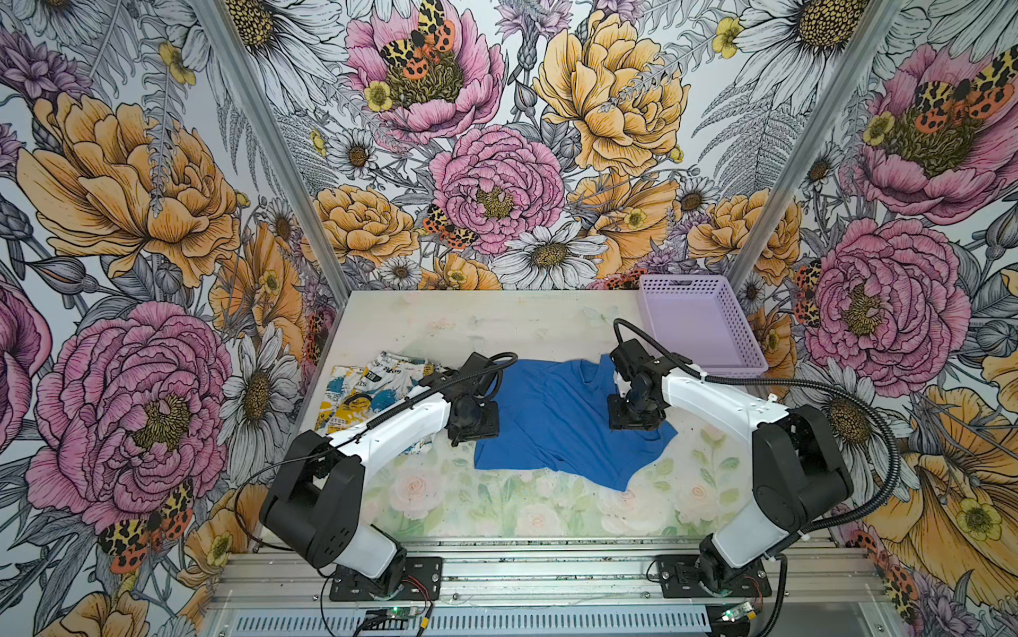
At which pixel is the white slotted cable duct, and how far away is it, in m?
(233, 622), 0.719 m
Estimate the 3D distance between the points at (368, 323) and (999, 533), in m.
1.31
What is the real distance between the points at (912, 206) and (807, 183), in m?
0.28
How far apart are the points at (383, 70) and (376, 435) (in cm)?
73.2
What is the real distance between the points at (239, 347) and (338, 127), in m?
0.52
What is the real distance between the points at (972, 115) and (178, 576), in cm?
144.2
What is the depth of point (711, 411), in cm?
56.7
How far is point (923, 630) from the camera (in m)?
0.68
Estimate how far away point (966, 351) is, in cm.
61.4
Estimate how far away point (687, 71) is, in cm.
82.2
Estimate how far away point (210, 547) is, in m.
0.73
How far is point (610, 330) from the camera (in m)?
1.16
